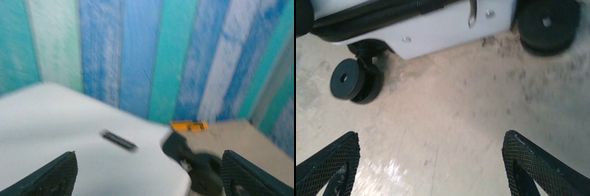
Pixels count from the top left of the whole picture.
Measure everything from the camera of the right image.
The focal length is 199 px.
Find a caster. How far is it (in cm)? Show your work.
Position in the image: (349, 80)
Endpoints: (330, 80), (383, 80)
Apparent span = 383 − 330 = 53 px
True span ≈ 7.2 cm
Distance from the camera = focal length × true span / apparent span = 199 × 7.2 / 53 = 27.0 cm
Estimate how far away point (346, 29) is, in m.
0.203
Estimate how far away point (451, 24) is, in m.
0.225
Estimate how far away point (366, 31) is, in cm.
20.8
